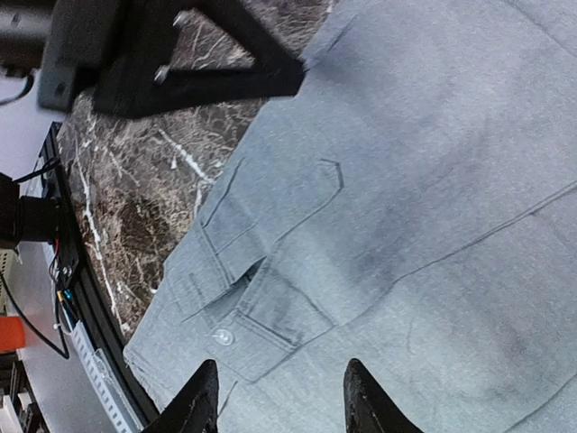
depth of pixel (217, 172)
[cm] approximately 22.8 centimetres
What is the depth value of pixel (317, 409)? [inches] approximately 6.7 inches
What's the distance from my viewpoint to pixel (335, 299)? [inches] approximately 6.7 inches
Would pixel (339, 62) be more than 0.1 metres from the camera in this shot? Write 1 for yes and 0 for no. 1
